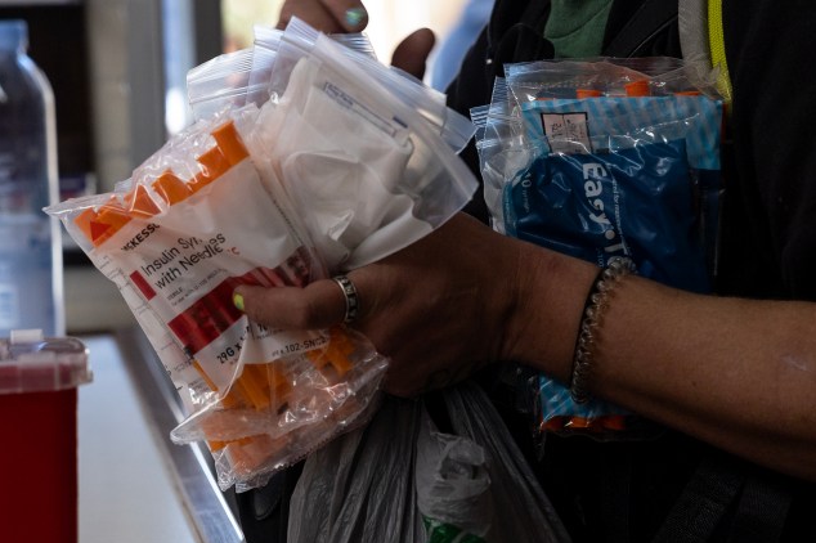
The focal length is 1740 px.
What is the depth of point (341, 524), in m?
0.788
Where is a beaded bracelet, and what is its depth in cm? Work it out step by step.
Location: (592, 323)
Edges: (572, 396), (615, 257)
Span in the image = √((615 - 572)² + (396 - 257)²) = 145 px
True span ≈ 6.5 cm
Distance from the camera = focal length × true span / span in the image = 1740 × 6.5 / 145 = 78.0 cm
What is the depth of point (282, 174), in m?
0.720
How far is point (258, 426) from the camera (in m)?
0.752
